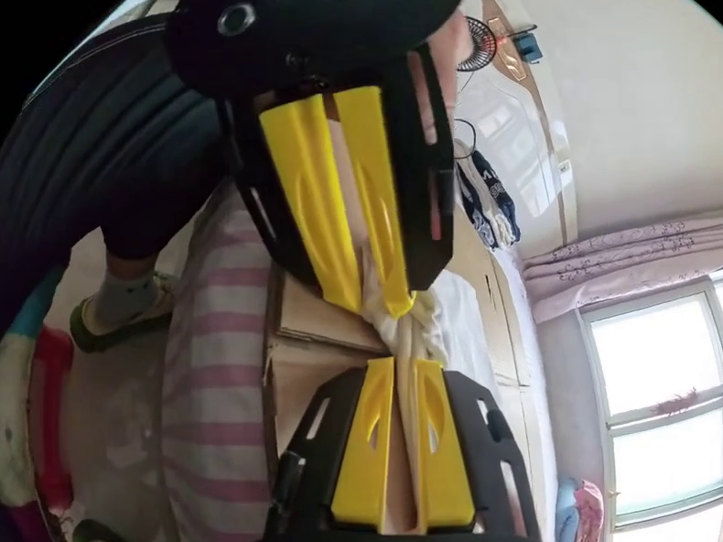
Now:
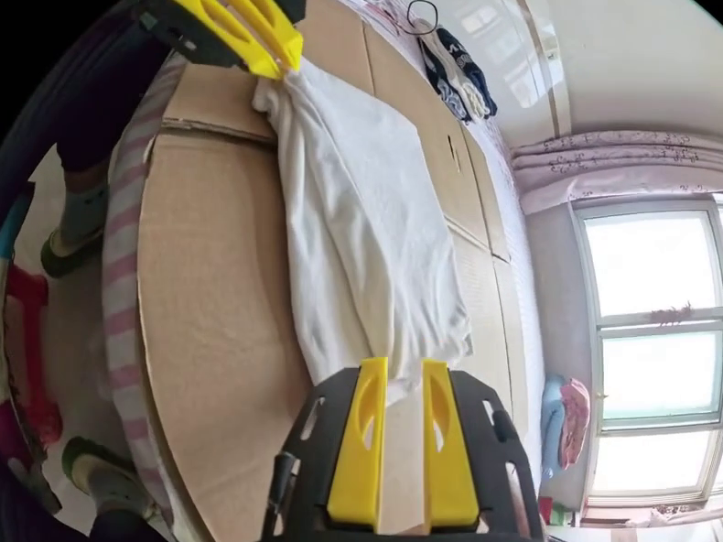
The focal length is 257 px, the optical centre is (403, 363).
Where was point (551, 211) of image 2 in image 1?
[560, 318]
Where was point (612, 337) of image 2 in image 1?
[622, 434]
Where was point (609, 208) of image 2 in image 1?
[613, 308]
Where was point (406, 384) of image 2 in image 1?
out of view
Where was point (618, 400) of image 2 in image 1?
[629, 496]
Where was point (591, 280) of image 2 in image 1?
[599, 381]
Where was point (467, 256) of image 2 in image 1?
[505, 397]
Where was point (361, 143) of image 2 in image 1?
[450, 327]
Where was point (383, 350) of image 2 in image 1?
hidden
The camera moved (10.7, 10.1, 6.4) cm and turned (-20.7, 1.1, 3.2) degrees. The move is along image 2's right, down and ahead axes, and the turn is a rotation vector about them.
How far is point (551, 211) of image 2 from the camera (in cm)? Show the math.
In image 1: (560, 318)
Lens distortion: too large to triangulate
Estimated depth ≈ 204.6 cm
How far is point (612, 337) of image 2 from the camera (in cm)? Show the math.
In image 1: (622, 434)
Lens distortion: too large to triangulate
Estimated depth ≈ 218.6 cm
